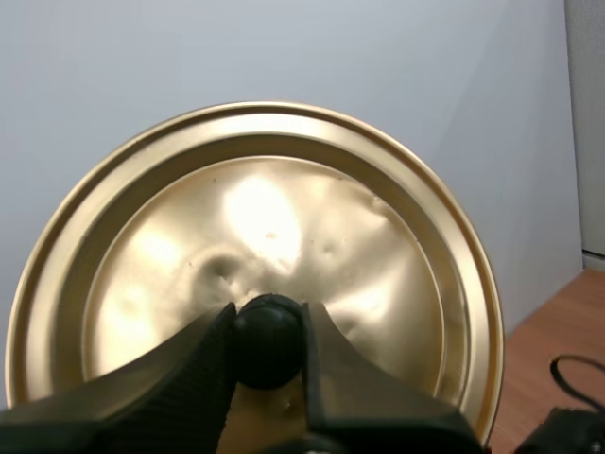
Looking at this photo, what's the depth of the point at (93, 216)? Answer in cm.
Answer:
14.6 cm.
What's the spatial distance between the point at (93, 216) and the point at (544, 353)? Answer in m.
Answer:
0.720 m.
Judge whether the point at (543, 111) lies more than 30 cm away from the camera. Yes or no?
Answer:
Yes.
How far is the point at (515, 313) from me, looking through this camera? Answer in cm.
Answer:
68.3 cm.
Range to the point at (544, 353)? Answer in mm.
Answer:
625 mm.
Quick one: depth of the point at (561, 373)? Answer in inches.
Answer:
23.0 in.
